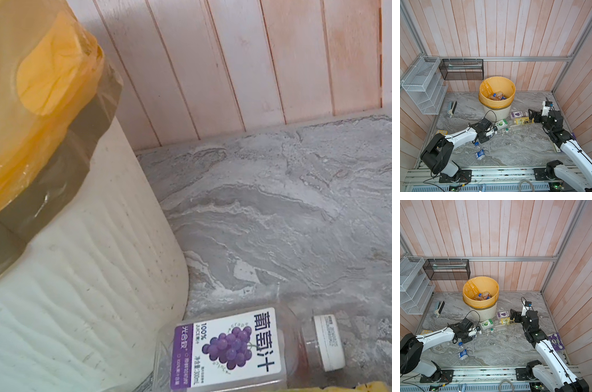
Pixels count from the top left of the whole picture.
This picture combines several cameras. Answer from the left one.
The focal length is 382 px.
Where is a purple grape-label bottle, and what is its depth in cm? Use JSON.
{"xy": [228, 344], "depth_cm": 31.8}
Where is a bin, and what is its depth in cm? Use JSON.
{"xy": [80, 290], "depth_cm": 26.5}
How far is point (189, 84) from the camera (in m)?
0.563
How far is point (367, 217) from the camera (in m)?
0.409
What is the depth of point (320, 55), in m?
0.509
